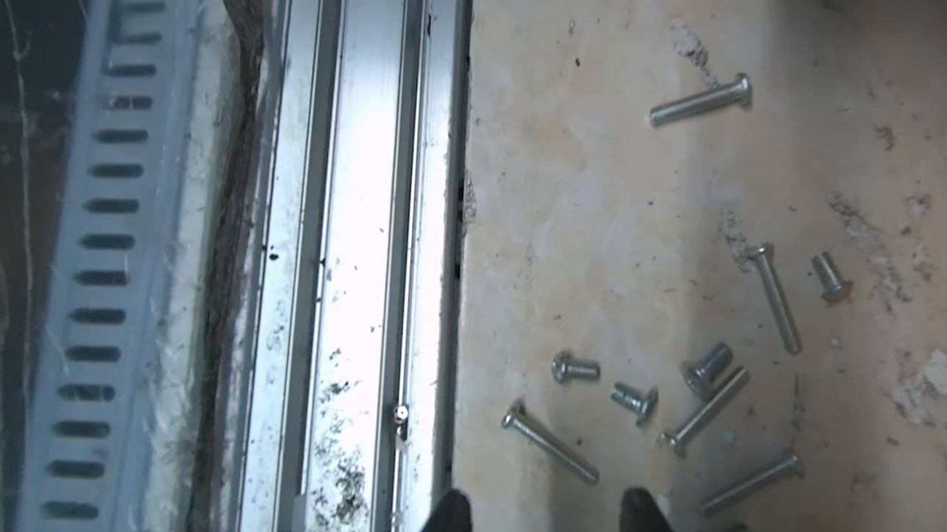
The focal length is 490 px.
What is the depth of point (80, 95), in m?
0.171
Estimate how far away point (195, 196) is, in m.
0.165
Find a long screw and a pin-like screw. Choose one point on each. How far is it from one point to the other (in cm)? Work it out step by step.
Long screw: at (677, 440), depth ≈ 15.1 cm
Pin-like screw: at (570, 367), depth ≈ 15.4 cm
Offset across the image ≈ 3.8 cm
Depth offset = 15.4 − 15.1 = 0.3 cm
Straight-line distance = √(offset across the image² + depth offset²) = √(3.8² + 0.3²) = 3.8 cm
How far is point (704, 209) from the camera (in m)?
0.162
